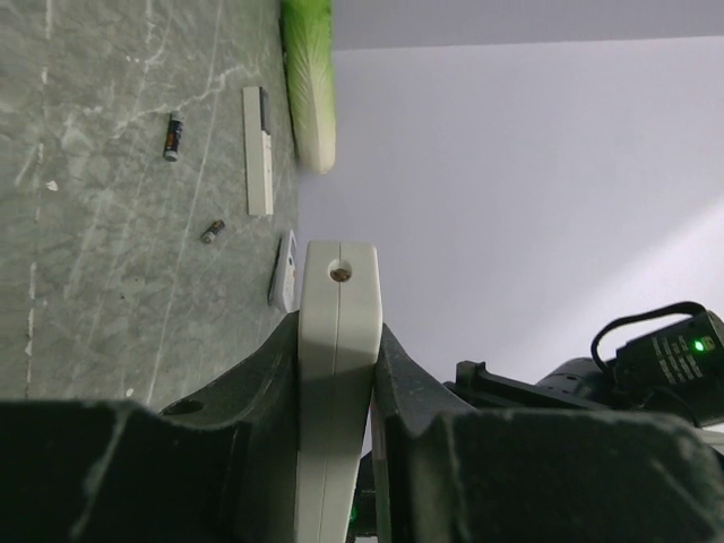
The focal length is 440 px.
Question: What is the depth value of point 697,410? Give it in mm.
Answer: It's about 232 mm away.

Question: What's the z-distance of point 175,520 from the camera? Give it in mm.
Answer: I'd say 48 mm.

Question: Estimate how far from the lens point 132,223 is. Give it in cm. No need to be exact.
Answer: 30 cm or so.

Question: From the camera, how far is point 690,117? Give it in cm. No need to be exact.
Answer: 84 cm or so.

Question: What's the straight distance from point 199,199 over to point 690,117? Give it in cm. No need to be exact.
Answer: 92 cm or so.

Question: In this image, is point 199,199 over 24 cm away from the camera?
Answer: yes

